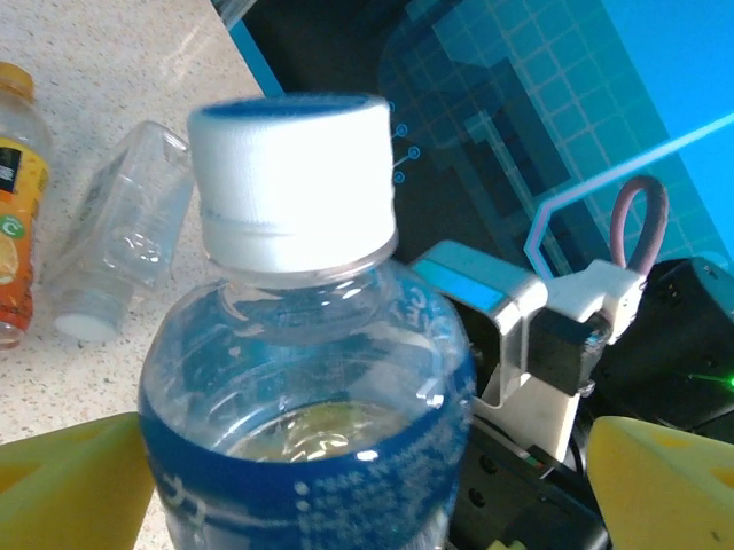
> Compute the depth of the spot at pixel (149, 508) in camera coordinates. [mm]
312 mm
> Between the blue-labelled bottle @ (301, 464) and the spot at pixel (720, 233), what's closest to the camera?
the blue-labelled bottle @ (301, 464)
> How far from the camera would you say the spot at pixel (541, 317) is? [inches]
5.0 in
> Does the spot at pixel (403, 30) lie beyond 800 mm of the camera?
no
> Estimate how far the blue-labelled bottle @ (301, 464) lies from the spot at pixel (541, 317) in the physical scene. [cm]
8.7 cm
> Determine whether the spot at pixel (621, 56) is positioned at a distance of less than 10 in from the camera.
no
